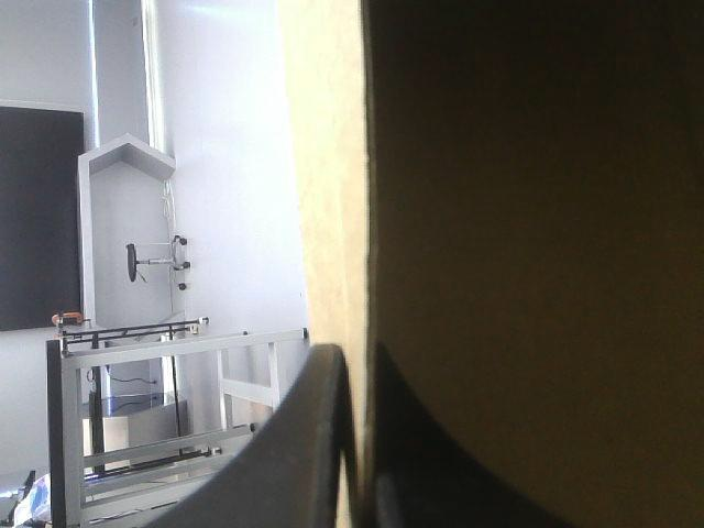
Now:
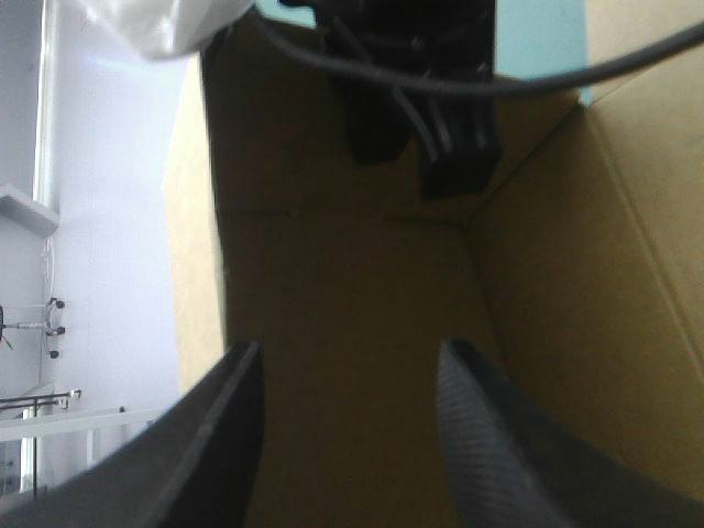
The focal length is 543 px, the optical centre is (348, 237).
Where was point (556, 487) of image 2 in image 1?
on the gripper
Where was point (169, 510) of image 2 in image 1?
on the gripper
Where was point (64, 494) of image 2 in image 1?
on the gripper
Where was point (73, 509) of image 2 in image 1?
on the gripper
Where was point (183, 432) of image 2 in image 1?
on the gripper
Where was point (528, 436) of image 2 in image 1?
on the gripper
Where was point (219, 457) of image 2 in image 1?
on the gripper
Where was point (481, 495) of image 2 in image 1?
on the gripper
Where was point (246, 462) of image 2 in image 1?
on the gripper
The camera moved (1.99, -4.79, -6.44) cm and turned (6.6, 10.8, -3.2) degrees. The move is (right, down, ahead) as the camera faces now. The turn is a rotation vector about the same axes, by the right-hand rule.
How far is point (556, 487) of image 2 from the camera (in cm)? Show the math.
In image 1: it moves with the camera, so can't triangulate
Depth ≈ 6.6 cm
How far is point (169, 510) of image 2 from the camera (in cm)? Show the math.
In image 1: it moves with the camera, so can't triangulate
Depth ≈ 6.2 cm
